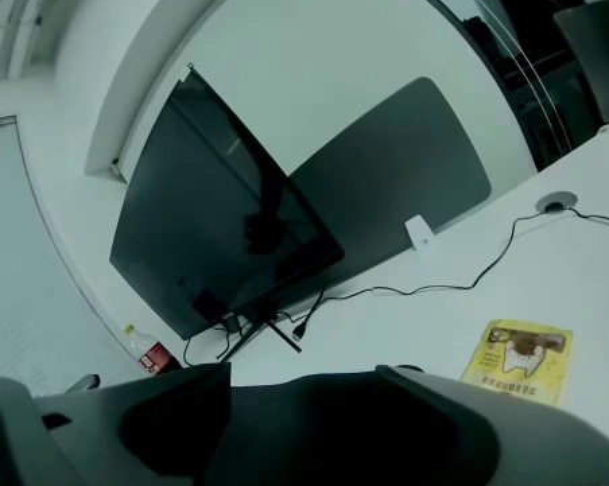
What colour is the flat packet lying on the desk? Yellow
what depth is the dark monitor at x=228, y=222 at
(Unit: inches) Reply in plain English. Roughly 12.8in.
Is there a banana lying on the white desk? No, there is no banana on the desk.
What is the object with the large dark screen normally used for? Displaying images from a computer
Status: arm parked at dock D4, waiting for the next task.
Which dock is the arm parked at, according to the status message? The arm is parked at dock D4.
